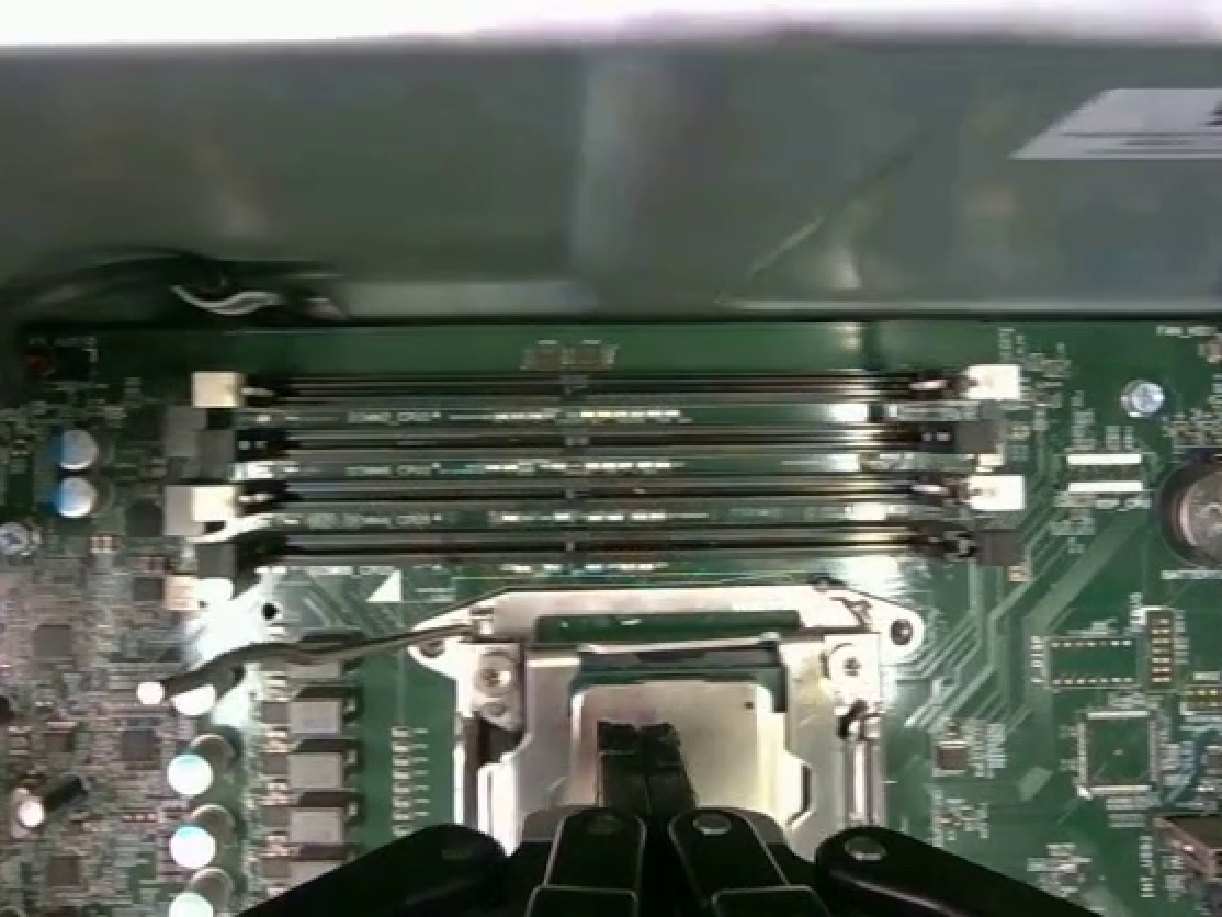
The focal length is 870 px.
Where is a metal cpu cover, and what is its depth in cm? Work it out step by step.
Location: (788, 698)
Edge pixels: (457, 709), (879, 721)
Apparent size = sqrt((879 - 457)^2 + (721 - 709)^2) = 422 px
Physical size: about 8.2 cm
Depth = focal length * physical size / apparent size = 870 * 8.2 / 422 = 16.9 cm
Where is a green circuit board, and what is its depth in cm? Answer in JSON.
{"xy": [1091, 687], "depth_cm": 17.6}
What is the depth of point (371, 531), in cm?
17.2
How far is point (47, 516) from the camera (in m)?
0.171
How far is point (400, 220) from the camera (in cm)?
11.1
